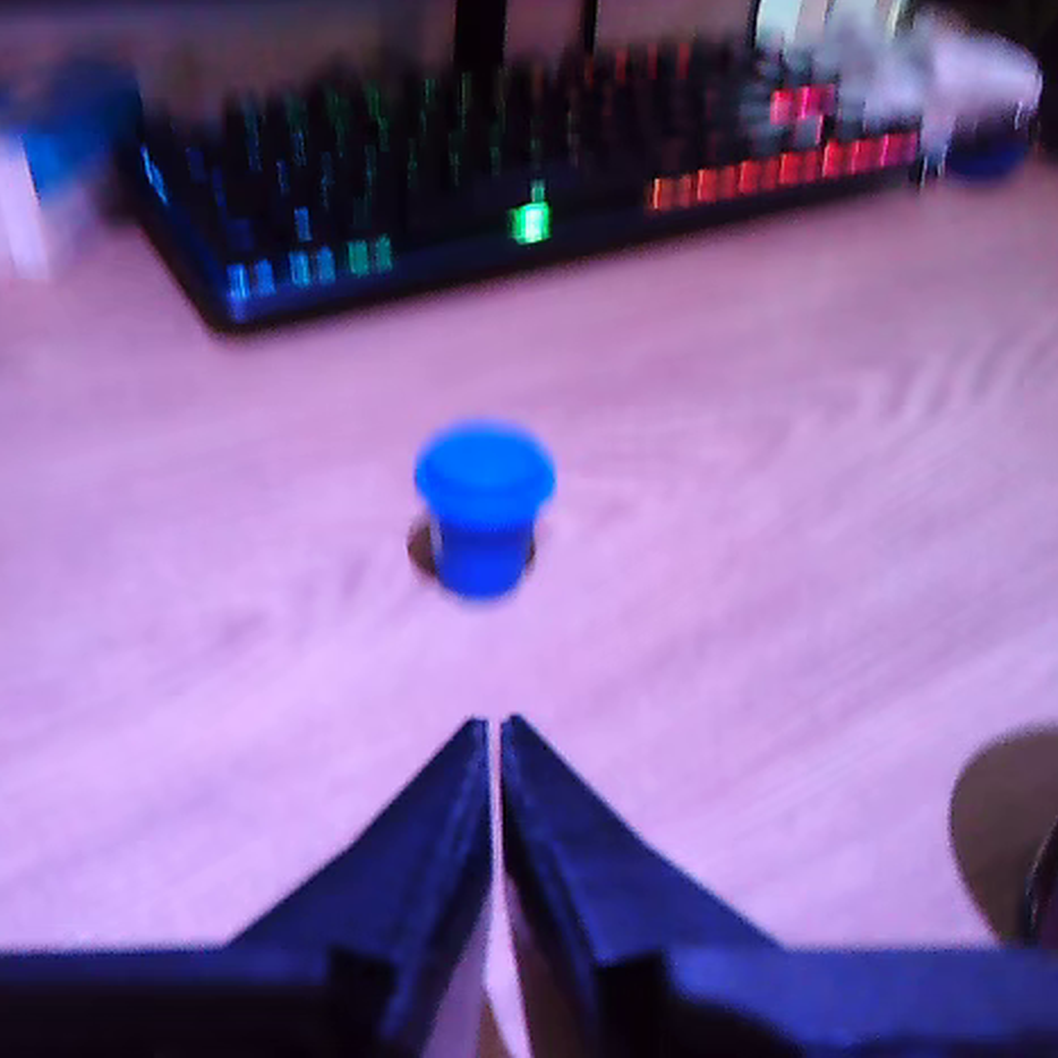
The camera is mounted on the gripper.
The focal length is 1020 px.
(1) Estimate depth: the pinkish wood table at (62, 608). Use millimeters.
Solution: The depth is 276 millimeters.
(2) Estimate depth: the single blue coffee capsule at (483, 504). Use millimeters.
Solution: The depth is 252 millimeters.
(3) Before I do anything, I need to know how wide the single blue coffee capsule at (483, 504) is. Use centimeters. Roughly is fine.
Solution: I'd estimate 3 centimeters.
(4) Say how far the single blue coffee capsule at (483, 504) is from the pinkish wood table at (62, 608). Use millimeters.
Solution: My estimate is 118 millimeters.
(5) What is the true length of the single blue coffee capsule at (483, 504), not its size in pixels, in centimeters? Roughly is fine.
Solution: I make the single blue coffee capsule at (483, 504) about 5 centimeters.
